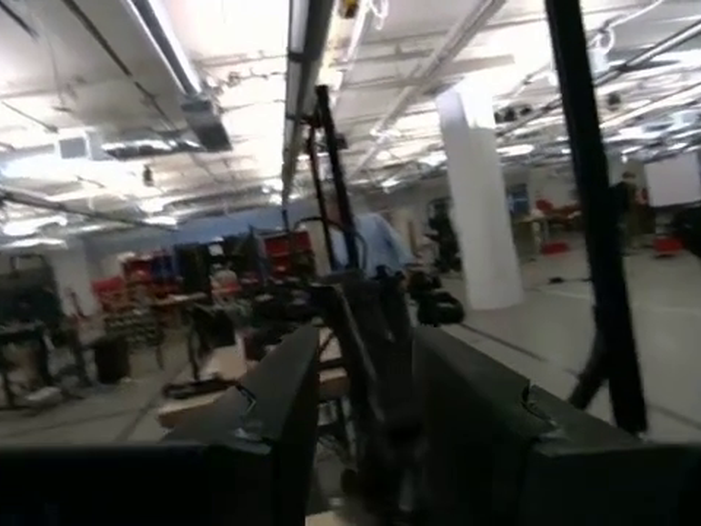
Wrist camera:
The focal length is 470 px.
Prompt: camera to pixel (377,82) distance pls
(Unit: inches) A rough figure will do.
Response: 197 in

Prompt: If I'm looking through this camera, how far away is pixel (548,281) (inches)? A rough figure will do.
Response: 242 in

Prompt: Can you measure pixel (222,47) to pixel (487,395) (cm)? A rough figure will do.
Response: 431 cm

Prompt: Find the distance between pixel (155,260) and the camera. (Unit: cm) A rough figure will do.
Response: 579 cm

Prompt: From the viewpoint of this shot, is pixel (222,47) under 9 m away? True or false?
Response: true

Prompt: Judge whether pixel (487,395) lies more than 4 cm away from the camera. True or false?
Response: true

